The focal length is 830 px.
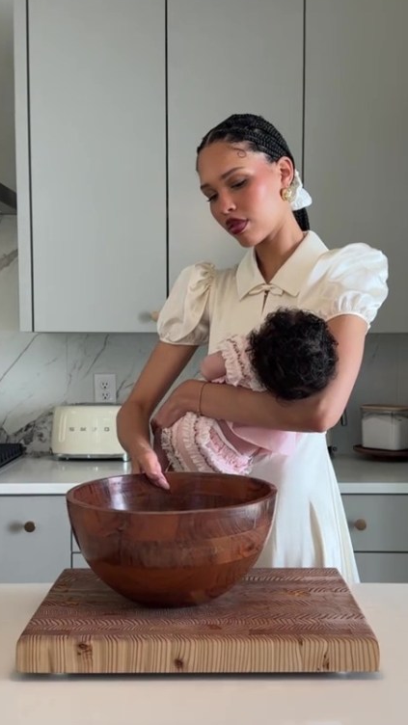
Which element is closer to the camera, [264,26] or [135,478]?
[135,478]

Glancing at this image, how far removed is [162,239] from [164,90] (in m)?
0.41

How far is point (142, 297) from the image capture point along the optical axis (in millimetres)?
2336

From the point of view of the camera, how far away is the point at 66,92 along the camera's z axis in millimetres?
2297

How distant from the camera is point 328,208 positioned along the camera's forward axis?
7.61 ft

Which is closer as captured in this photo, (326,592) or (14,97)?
(326,592)

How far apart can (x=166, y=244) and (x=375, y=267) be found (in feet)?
3.67

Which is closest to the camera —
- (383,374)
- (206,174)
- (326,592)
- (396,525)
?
(326,592)

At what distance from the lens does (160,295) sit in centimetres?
234

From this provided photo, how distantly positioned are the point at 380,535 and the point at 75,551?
2.63 feet

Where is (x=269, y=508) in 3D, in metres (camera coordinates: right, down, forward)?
(0.07, 0.16, 0.89)

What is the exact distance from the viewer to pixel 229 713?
2.39 feet

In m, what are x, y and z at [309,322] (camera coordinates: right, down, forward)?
(0.12, -0.05, 0.98)

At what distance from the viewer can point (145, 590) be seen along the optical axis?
2.81ft

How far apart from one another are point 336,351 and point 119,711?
51cm

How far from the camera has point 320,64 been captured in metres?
2.29

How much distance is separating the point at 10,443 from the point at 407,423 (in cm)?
124

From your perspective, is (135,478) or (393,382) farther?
(393,382)

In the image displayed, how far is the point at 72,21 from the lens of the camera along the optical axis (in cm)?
228

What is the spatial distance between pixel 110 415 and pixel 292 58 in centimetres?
112

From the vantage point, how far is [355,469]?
2.35 meters

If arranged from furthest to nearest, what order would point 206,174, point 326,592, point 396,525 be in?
point 396,525 → point 206,174 → point 326,592

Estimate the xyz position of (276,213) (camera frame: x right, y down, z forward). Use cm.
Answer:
(12, -24, 136)
